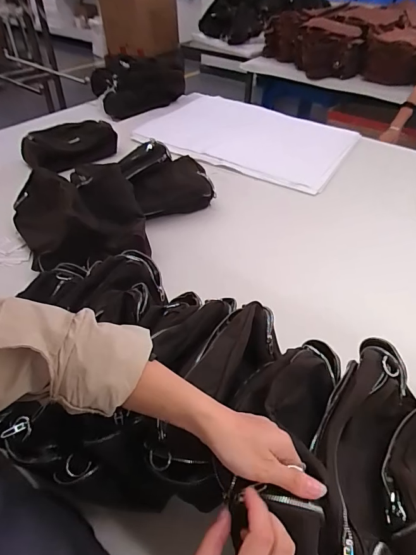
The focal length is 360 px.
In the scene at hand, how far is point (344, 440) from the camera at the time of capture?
477mm

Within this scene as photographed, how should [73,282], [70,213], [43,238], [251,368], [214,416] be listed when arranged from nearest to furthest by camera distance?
[214,416]
[251,368]
[73,282]
[70,213]
[43,238]

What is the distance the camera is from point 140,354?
34.9cm

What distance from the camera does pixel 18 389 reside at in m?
0.313

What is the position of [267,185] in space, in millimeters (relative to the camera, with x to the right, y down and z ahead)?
(188, -292, 1146)

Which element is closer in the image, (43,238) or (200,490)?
(200,490)

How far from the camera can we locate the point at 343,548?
36.8 centimetres

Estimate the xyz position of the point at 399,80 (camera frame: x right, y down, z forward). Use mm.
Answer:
(1190, -1222, 2240)

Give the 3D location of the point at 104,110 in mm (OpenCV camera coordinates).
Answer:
(-493, -794, 1721)

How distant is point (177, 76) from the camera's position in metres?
1.590

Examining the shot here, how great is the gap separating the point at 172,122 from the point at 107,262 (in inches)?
44.92

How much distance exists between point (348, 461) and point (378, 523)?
6.9 centimetres

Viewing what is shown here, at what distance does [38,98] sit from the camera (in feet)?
7.913

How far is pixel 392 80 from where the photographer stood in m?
2.297

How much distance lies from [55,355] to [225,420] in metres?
0.168

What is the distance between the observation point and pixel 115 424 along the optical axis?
0.420 m

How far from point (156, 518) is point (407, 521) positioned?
0.309 metres

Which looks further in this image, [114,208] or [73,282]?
[114,208]

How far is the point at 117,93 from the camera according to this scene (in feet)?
5.479

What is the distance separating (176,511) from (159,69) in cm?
167.1

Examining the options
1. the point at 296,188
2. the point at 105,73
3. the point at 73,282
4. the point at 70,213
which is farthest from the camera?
the point at 105,73

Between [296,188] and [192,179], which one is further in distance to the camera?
[296,188]

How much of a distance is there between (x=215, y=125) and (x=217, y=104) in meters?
0.114
